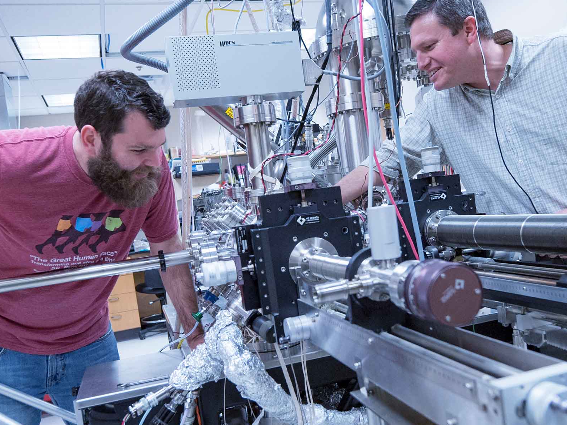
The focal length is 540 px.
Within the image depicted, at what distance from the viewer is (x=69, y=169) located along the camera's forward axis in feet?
4.94

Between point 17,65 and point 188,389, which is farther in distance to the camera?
point 17,65

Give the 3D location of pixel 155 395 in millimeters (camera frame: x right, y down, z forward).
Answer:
(-269, 388, 1163)

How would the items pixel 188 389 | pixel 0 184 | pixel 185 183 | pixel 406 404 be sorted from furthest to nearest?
pixel 185 183, pixel 0 184, pixel 188 389, pixel 406 404

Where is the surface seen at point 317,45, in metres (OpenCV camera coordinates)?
(0.12, -0.56, 1.79)

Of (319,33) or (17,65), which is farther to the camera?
(17,65)

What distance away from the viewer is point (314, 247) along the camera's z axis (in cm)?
109

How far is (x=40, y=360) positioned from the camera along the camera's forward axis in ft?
5.42

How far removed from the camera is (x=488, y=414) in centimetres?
52

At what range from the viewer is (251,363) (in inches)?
42.8

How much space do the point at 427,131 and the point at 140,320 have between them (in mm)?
4422

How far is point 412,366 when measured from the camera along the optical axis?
662 mm

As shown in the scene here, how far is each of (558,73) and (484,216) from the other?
62cm

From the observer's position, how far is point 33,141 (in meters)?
1.52

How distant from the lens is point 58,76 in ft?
17.4

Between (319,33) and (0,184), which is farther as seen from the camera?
(319,33)

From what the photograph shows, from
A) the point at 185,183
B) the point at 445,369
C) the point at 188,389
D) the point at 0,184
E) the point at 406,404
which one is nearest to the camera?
the point at 445,369

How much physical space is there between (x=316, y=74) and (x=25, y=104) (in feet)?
19.3

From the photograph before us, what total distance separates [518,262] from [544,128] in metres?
0.50

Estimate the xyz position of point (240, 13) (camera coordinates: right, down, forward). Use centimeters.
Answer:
(-13, -63, 173)

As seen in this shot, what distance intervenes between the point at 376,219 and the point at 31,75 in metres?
5.26

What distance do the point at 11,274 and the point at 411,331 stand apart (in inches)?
48.3

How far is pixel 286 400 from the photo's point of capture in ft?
3.82
